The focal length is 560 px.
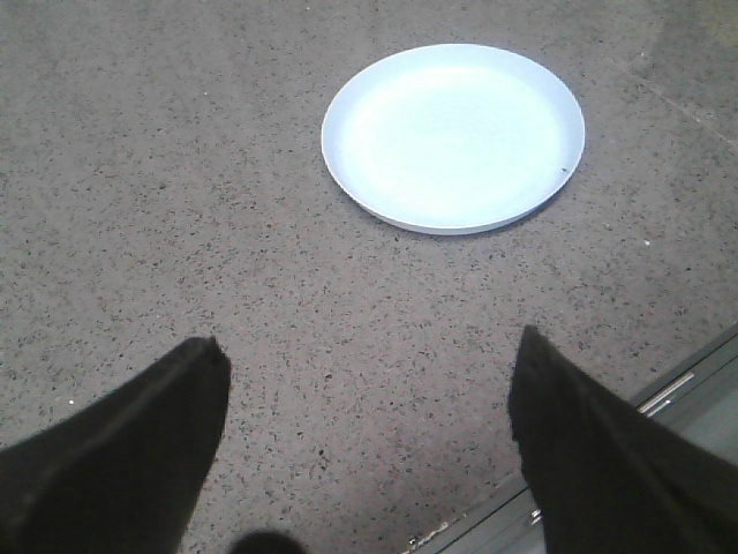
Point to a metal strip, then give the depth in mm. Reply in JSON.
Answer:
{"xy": [680, 394], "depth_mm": 300}

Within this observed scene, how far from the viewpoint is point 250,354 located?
1.100 ft

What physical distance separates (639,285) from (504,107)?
16.8 cm

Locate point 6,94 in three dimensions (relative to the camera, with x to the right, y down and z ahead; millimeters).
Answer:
(-323, -139, 506)

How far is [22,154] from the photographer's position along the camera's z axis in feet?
1.496

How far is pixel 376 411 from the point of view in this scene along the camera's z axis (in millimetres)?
308

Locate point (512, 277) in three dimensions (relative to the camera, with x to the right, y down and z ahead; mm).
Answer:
(88, 16, 348)

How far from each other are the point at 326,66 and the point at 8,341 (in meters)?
0.313

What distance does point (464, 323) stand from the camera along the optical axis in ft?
1.094

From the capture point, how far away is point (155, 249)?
1.271 feet

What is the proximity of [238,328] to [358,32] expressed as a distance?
0.983ft

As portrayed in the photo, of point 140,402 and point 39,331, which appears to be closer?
point 140,402

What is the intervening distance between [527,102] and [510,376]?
0.714 feet

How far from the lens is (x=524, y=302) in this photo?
33.7 cm

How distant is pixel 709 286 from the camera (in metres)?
0.333

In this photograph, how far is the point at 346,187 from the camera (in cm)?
38.0

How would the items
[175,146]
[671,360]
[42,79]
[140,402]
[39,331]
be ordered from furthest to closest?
[42,79], [175,146], [39,331], [671,360], [140,402]

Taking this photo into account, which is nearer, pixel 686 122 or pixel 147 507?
pixel 147 507
